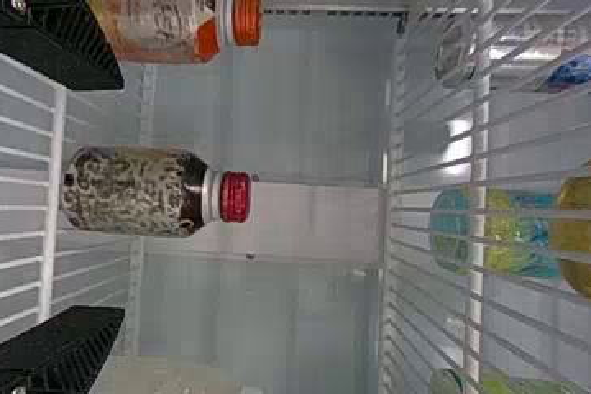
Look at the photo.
Let's figure out how wide the cap @ (233, 197) is. Report lengths in cm.
2.1 centimeters
Quick question, how long is the cap @ (233, 197) (cm)?
3.5 centimeters
how long is the dark bottle @ (138, 191)
Report lengths in cm.
12.8 centimeters
the dark bottle @ (138, 191) broader than 2.7 centimeters
(yes/no)
yes
Depth reading at the cap @ (233, 197) (cm)?
24.9 centimeters
Determine the distance from the cap @ (233, 197) to the dark bottle @ (138, 191). Report lengths in cm.
6.4 centimeters
